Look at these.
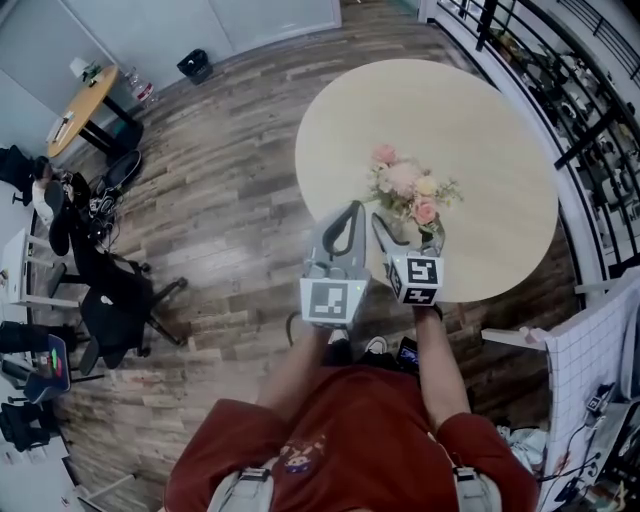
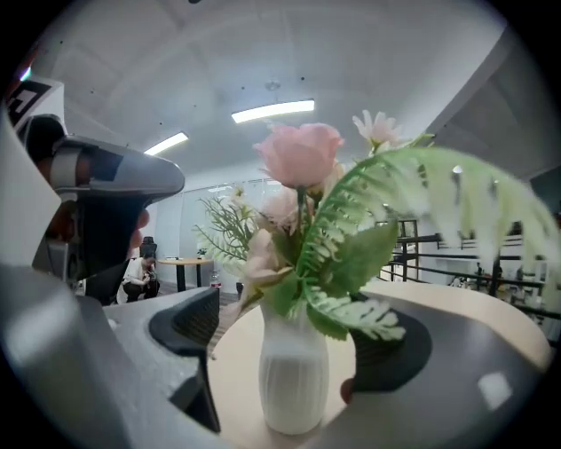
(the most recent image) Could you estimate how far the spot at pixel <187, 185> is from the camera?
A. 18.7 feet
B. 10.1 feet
B. 10.1 feet
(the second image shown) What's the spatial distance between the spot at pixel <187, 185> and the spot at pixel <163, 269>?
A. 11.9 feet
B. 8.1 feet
B. 8.1 feet
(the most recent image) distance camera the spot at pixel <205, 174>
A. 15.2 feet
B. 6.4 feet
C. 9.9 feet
C. 9.9 feet
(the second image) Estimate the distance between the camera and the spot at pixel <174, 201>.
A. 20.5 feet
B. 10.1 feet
B. 10.1 feet
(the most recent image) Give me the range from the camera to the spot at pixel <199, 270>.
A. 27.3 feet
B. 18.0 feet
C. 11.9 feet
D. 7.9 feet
D. 7.9 feet
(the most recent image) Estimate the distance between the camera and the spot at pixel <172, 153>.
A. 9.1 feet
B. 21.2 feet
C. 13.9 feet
A. 9.1 feet
